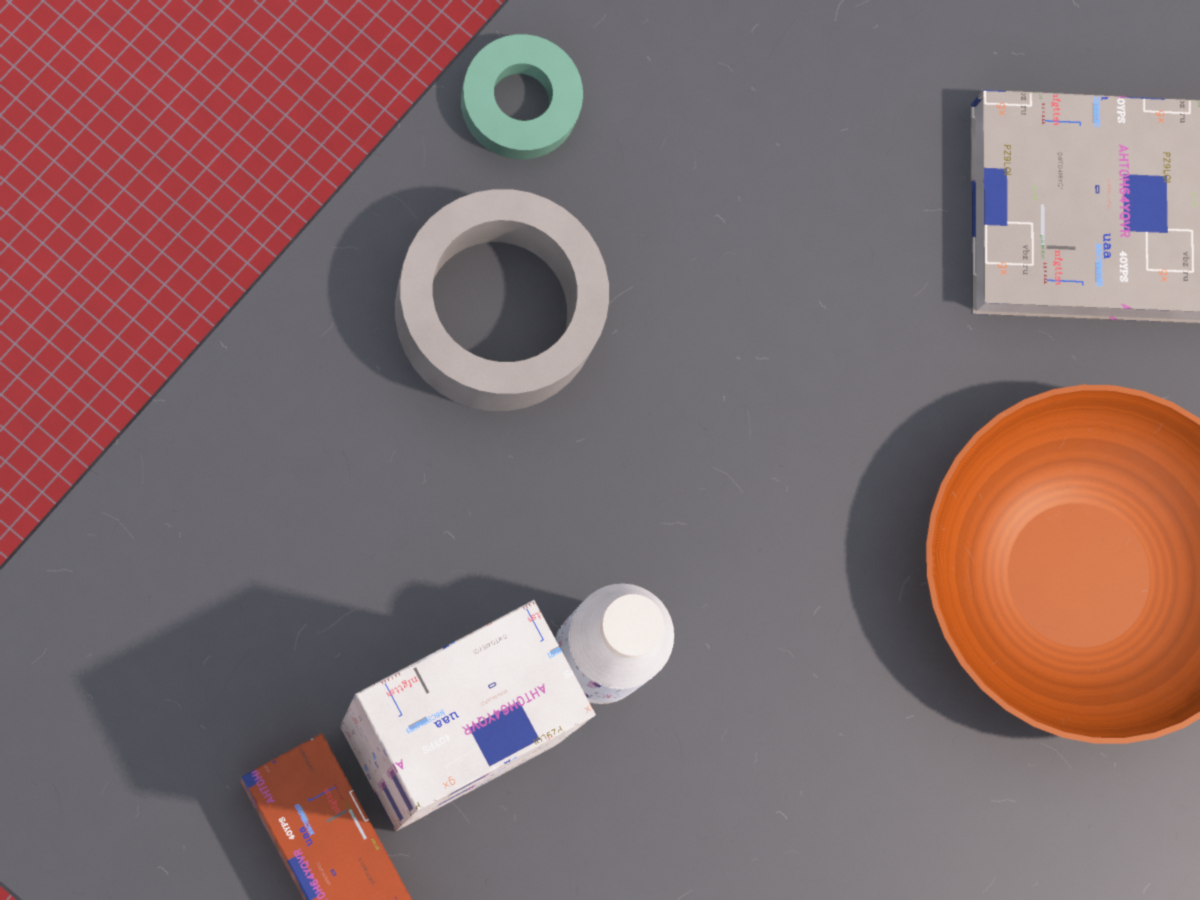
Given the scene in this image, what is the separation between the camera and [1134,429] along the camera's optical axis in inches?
66.81

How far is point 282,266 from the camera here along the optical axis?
1.685 meters

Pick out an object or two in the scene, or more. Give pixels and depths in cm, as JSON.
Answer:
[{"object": "box", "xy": [465, 715], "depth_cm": 148.4}]

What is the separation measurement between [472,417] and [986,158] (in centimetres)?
31.2

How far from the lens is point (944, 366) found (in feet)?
5.645

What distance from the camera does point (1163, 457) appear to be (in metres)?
1.702

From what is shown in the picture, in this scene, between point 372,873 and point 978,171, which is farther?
point 978,171

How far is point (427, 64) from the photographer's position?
102.77 inches

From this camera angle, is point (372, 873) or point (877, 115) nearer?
point (372, 873)

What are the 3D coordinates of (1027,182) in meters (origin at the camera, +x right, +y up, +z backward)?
(0.232, 0.145, -1.715)

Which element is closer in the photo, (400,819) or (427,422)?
(400,819)

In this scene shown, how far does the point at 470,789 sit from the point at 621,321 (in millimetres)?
270

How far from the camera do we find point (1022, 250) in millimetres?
1708

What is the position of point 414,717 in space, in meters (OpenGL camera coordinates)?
(-0.087, -0.125, -1.481)

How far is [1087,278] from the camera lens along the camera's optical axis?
1.710 meters

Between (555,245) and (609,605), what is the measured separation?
8.37 inches

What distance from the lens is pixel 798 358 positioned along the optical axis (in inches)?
67.37

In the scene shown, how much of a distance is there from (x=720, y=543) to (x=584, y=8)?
0.303 metres
